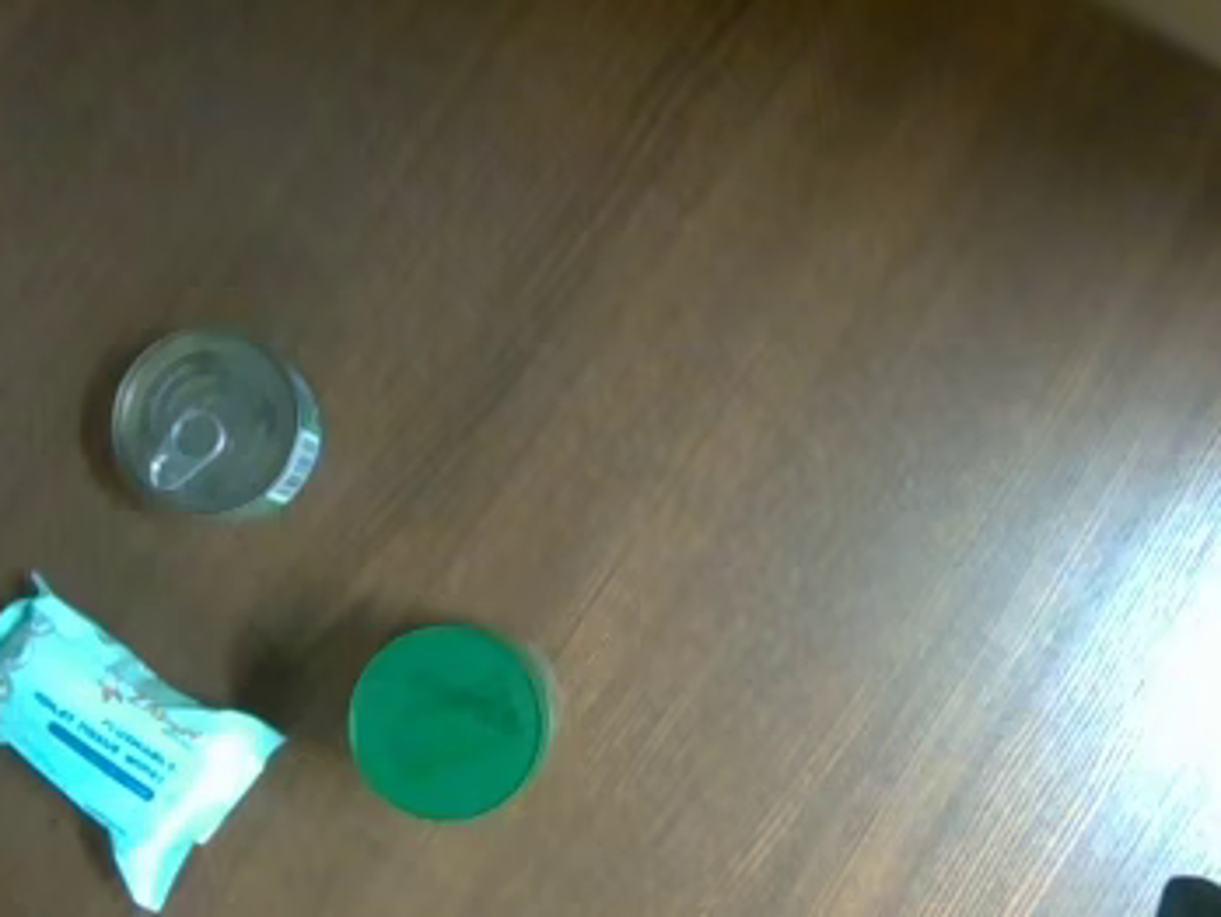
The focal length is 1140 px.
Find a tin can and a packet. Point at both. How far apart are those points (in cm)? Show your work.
Tin can: at (215, 418), depth ≈ 44.6 cm
Packet: at (152, 757), depth ≈ 43.2 cm
Gap across the image ≈ 13.2 cm
Depth gap = 44.6 − 43.2 = 1.4 cm
Straight-line distance = √(gap across the image² + depth gap²) = √(13.2² + 1.4²) = 13.3 cm
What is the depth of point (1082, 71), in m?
0.470
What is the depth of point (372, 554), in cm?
46.9
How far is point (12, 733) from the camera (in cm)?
43.5
